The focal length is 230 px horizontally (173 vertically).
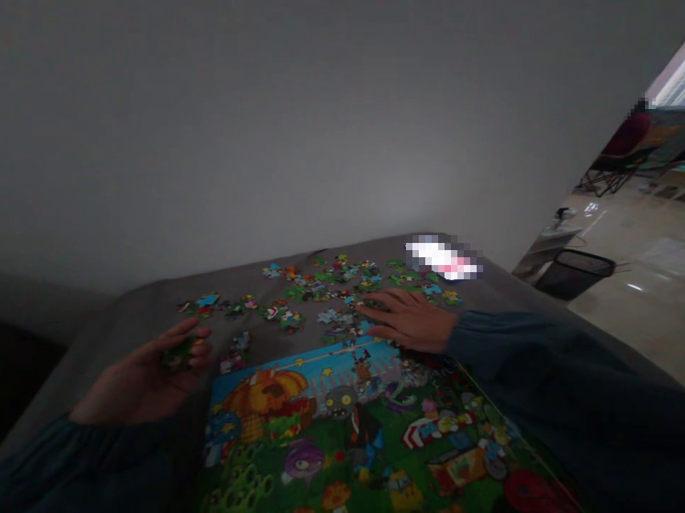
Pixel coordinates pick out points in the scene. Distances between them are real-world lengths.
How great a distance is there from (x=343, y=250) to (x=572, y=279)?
1.409 m

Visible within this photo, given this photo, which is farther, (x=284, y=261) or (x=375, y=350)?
(x=284, y=261)

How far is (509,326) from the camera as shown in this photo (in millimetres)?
226

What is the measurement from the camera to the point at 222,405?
25.8 cm

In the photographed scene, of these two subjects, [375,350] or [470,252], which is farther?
[470,252]

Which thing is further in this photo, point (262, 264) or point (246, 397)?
point (262, 264)

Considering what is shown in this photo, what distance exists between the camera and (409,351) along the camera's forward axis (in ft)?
0.969

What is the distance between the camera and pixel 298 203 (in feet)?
1.727

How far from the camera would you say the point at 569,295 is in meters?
1.166

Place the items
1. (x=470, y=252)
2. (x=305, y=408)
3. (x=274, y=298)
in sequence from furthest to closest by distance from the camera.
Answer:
1. (x=470, y=252)
2. (x=274, y=298)
3. (x=305, y=408)

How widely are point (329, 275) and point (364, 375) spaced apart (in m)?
0.231

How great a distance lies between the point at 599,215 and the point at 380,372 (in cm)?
482.1

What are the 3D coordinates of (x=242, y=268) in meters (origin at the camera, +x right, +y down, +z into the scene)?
(-0.209, 0.034, 0.494)

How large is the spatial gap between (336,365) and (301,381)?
0.149 feet

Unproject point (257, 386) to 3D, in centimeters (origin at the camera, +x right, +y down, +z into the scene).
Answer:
(-9.8, 20.2, 27.3)

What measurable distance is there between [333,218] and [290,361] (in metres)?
0.379

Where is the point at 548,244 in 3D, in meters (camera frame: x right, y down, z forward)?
(1.164, -0.087, 1.212)

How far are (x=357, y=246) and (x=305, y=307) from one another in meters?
0.229

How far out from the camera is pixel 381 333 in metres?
0.301

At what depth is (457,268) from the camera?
44.5 centimetres

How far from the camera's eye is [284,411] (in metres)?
0.247

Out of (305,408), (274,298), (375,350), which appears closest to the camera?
(305,408)

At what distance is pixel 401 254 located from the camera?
486 mm
